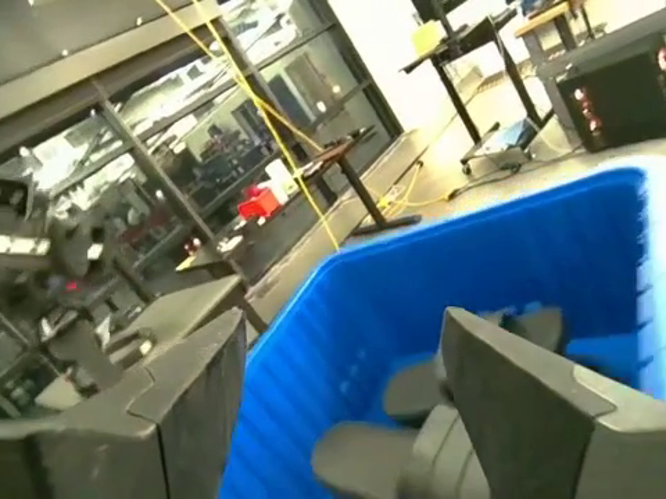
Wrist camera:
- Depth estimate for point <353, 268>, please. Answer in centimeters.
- 65.6 centimeters
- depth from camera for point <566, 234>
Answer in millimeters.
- 485 millimeters
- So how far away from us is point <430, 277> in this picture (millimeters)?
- 602 millimeters
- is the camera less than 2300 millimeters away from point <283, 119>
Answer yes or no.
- no
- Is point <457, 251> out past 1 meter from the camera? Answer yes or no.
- no
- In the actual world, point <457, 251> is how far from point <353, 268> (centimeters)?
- 15.8 centimeters
